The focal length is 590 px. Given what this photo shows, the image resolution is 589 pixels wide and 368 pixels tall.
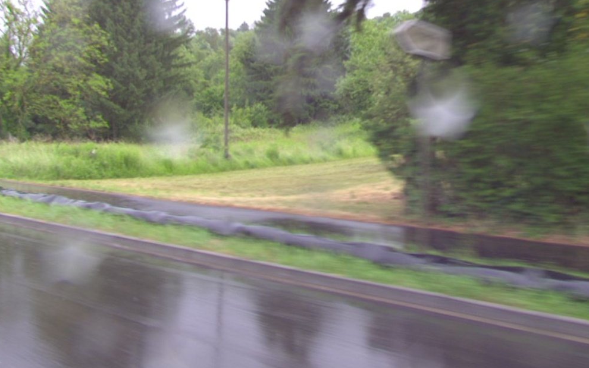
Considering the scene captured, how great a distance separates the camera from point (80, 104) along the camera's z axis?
5341cm

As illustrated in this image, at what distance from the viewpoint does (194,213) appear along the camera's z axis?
1223 cm

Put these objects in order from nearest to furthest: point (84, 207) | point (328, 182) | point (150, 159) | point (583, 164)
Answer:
point (583, 164)
point (84, 207)
point (328, 182)
point (150, 159)

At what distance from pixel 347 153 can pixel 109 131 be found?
75.7ft

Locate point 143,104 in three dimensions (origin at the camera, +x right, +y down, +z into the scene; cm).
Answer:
(-1413, -729, 5615)

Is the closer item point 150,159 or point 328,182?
point 328,182

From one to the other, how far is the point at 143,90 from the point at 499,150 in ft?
163

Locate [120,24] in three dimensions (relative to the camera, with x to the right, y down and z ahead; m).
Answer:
(-16.01, -14.32, 54.48)

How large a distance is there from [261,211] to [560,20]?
25.5 feet

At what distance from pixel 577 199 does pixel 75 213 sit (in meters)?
9.17

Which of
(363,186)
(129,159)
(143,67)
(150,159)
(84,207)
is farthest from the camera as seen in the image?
(143,67)

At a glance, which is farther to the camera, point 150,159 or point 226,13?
point 226,13

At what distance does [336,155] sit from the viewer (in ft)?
150

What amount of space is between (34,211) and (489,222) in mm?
9017

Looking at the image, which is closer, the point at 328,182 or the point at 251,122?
the point at 328,182

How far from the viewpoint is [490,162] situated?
30.9ft

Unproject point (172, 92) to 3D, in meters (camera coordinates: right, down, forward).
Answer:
(-12.52, -9.21, 60.96)

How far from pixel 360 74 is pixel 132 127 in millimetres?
22941

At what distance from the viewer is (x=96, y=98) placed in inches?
2094

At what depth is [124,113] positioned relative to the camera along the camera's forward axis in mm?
54614

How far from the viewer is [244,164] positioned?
118 feet

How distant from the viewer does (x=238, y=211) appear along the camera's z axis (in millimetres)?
12406

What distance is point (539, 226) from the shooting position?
8965mm
